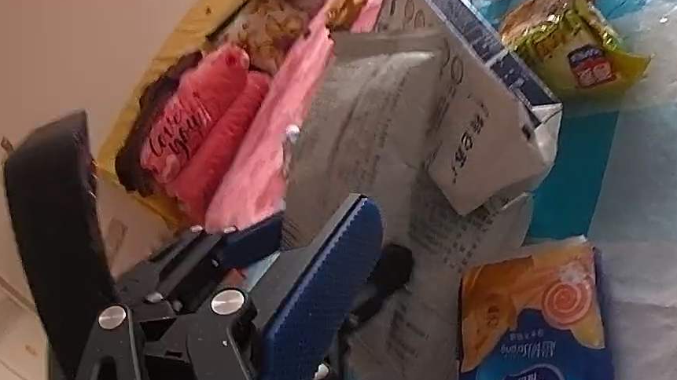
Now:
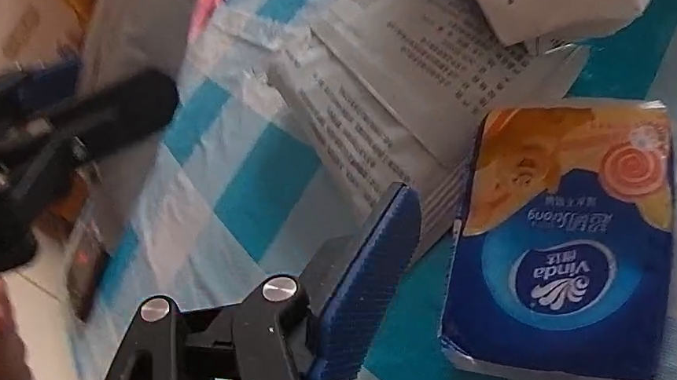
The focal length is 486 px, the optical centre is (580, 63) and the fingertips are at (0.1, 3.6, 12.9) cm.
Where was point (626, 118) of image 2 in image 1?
[557, 258]
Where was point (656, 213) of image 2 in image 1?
[588, 335]
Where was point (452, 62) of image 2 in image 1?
[436, 233]
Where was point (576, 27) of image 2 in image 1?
[507, 189]
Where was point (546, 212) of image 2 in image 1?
[512, 346]
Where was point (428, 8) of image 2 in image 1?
[415, 187]
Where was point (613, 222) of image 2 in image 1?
[557, 347]
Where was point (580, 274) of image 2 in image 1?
out of view
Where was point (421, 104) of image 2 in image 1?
[420, 274]
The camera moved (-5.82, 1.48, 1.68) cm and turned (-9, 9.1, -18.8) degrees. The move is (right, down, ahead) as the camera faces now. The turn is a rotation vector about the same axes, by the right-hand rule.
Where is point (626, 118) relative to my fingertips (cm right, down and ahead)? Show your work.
Match in image 1: (557, 258)
Lens distortion: small
With the camera's turn undone = (557, 258) rotated by (9, -9.1, 18.8) degrees = (434, 150)
Shift in x = 434 - 626 = -192 px
Pixels from centre = 434 - 580 = -146 px
Depth = (focal length · move right - pixels from centre · move ahead) / shift = (486 · (-5.82) - (-146) · 1.68) / (-192) = (-2828.52 - (-245.28)) / (-192) = -2583.24 / (-192) = 13.5 cm
Right of the camera = (x - centre x) · depth / focal length = (626 - 580) · 13.5 / 486 = 1.3 cm
Down from the camera = (y - centre y) · depth / focal length = (118 - 63) · 13.5 / 486 = 1.5 cm
Offset = (right, down, depth) - fingertips = (1.3, 1.5, 13.5) - (0.1, 3.6, 12.9) = (1.2, -2.1, 0.6) cm
Between the fingers? no
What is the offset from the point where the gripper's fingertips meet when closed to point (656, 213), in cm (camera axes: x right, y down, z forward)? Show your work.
Match in image 1: (588, 335)
Lens distortion: noticeable, but triangulation still works here
With the camera's turn undone = (588, 335) rotated by (9, -9.1, 18.8) degrees = (441, 225)
Shift in x = 441 - 656 = -215 px
Pixels from centre = 441 - 580 = -139 px
Depth = (focal length · move right - pixels from centre · move ahead) / shift = (486 · (-5.82) - (-139) · 1.68) / (-215) = (-2828.52 - (-233.52)) / (-215) = -2595 / (-215) = 12.1 cm
Right of the camera ≈ 2.0 cm
Down from the camera ≈ 3.9 cm
Offset = (right, down, depth) - fingertips = (2.0, 3.9, 12.1) - (0.1, 3.6, 12.9) = (1.9, 0.3, -0.8) cm
Between the fingers? yes
